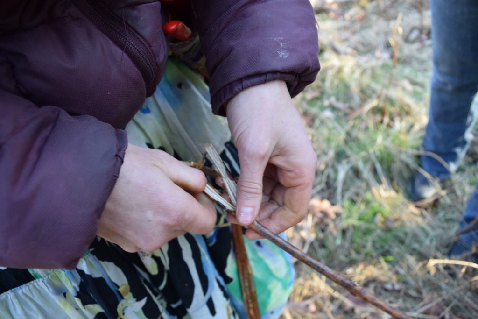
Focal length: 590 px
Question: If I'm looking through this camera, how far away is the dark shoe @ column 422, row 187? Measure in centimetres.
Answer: roughly 178.7 cm

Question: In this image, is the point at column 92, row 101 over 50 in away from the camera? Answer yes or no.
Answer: no

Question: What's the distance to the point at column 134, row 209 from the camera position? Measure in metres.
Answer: roughly 0.771 m

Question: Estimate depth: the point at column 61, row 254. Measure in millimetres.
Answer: roughly 724 mm

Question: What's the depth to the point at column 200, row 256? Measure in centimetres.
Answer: roughly 96.7 cm

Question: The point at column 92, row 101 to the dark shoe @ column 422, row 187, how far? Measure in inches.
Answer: roughly 49.2 in

